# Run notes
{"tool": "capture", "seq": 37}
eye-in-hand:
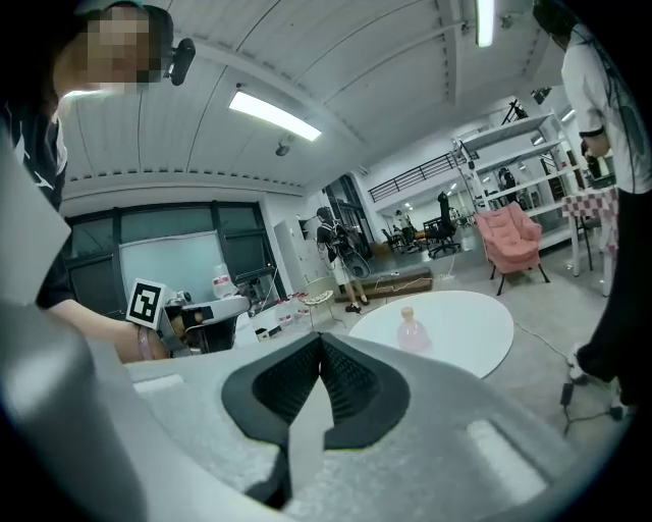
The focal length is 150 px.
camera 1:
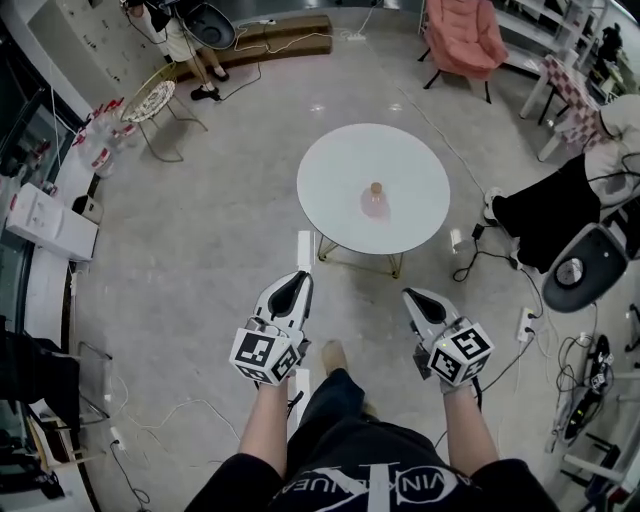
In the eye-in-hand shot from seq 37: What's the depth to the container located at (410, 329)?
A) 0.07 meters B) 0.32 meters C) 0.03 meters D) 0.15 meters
B) 0.32 meters

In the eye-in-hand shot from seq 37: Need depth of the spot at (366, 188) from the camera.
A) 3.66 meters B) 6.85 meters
B) 6.85 meters

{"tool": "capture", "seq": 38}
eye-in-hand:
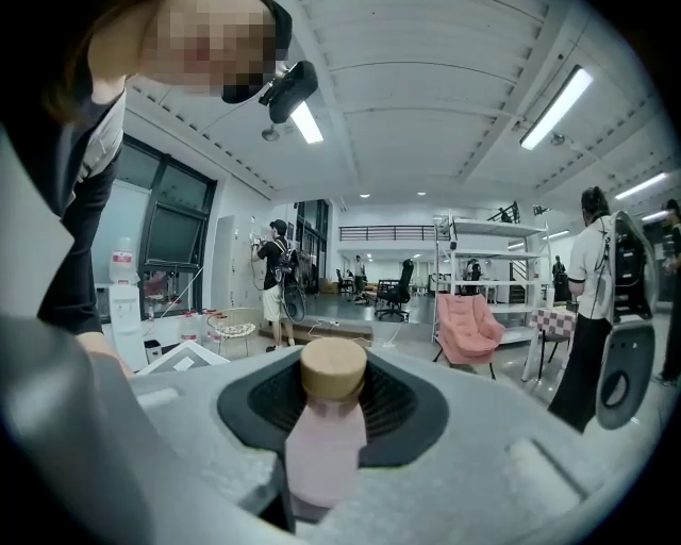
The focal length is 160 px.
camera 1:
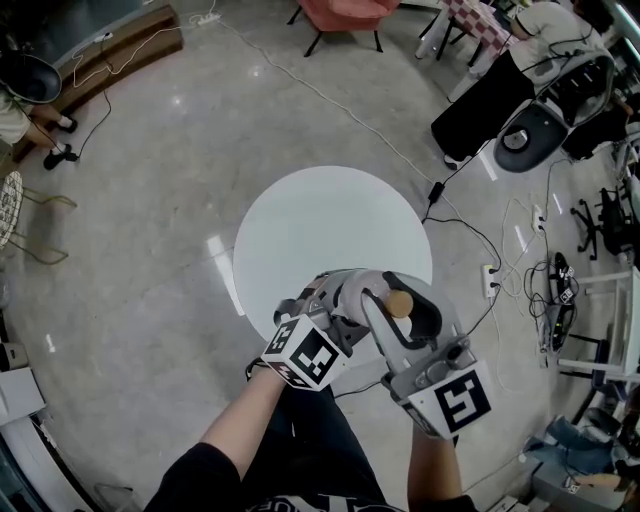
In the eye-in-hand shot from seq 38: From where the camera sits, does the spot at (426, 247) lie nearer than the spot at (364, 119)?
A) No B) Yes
A) No

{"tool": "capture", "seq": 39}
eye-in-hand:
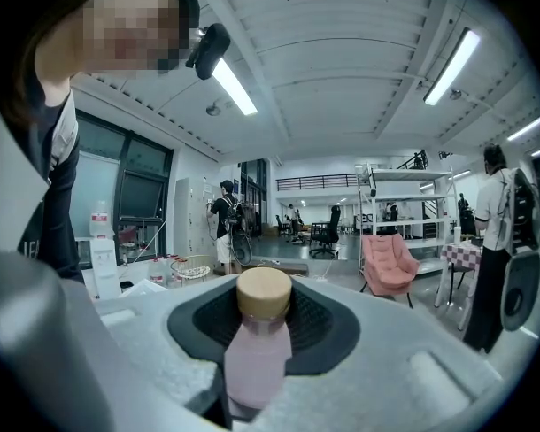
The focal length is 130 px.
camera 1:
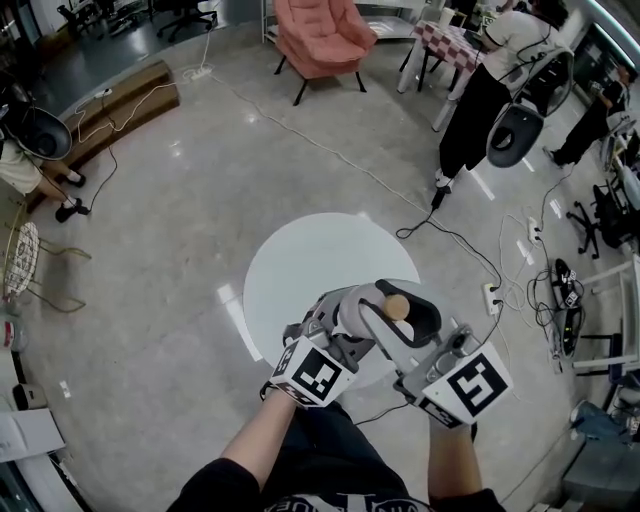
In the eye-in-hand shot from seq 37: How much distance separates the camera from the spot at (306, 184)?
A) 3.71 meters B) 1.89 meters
A) 3.71 meters

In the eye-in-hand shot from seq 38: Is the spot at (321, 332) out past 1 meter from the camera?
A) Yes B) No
A) Yes

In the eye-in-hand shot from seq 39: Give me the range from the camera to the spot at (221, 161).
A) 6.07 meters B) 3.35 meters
B) 3.35 meters

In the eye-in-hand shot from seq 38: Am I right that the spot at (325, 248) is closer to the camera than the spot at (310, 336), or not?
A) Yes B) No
B) No

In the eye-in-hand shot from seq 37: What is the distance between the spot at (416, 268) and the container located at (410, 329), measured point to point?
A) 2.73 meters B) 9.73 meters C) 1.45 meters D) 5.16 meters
A) 2.73 meters

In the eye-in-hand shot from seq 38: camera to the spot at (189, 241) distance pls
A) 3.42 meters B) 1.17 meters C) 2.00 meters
C) 2.00 meters

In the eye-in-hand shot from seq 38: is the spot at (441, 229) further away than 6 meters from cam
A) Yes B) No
B) No

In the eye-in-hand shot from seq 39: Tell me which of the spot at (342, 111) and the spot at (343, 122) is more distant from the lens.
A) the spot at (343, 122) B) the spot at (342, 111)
A) the spot at (343, 122)

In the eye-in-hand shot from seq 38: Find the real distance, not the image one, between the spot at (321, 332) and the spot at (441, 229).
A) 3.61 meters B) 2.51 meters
B) 2.51 meters

